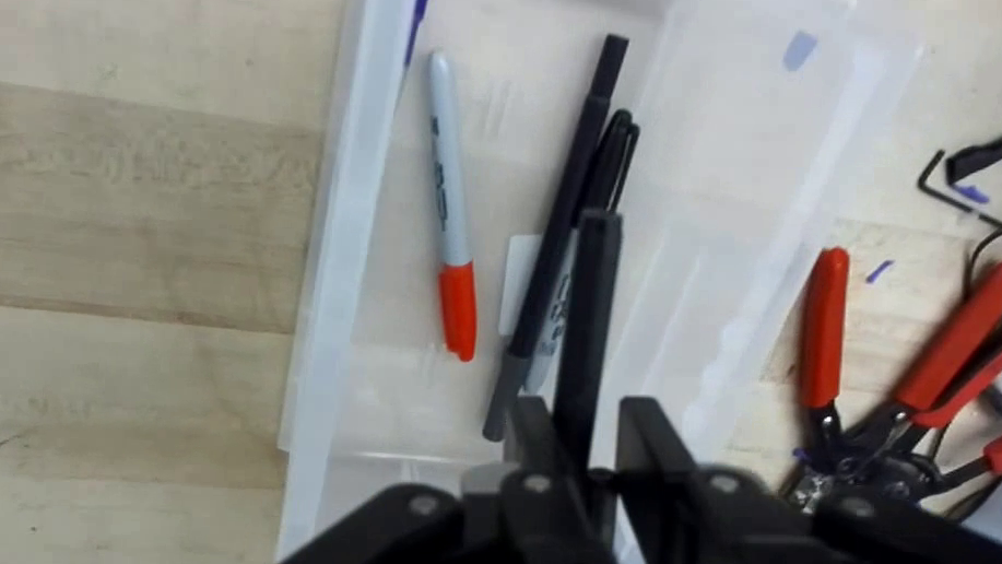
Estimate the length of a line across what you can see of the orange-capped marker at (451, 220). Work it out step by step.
Real size ≈ 13.2 cm
Edge pixels: (438, 52), (463, 361)
Size in pixels = √((463 - 438)² + (361 - 52)²) = 310 px
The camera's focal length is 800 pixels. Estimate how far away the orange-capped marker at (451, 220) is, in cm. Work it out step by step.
Distance from the camera = focal length × real size / size in pixels = 800 × 13.2 / 310 = 34.1 cm
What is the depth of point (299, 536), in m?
0.272
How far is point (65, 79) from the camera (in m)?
0.293
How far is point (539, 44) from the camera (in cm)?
31.0
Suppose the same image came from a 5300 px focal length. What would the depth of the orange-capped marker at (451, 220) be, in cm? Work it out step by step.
Distance from the camera = focal length × real size / size in pixels = 5300 × 13.2 / 310 = 225.7 cm
